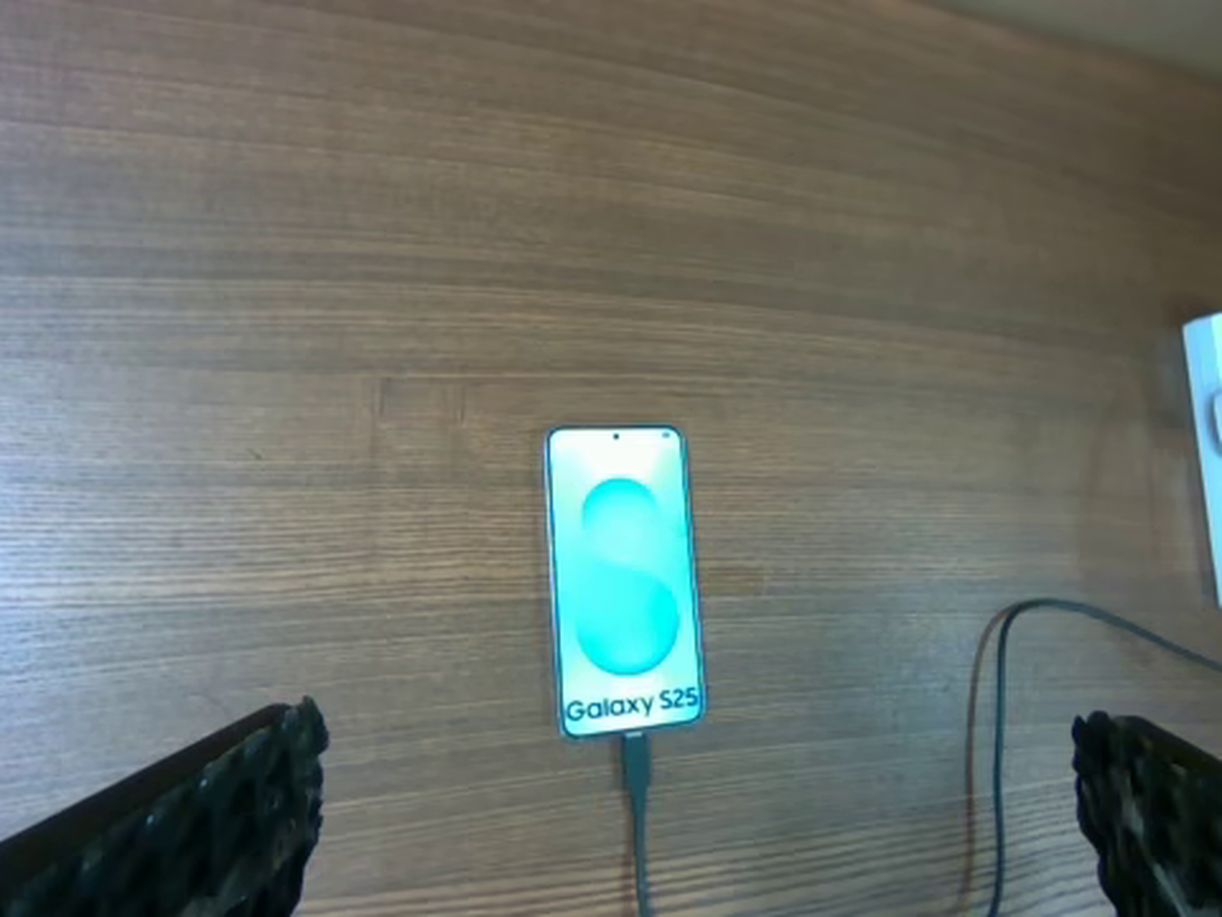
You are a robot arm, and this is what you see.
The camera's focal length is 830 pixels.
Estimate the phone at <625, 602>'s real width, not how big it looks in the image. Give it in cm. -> 6.8 centimetres
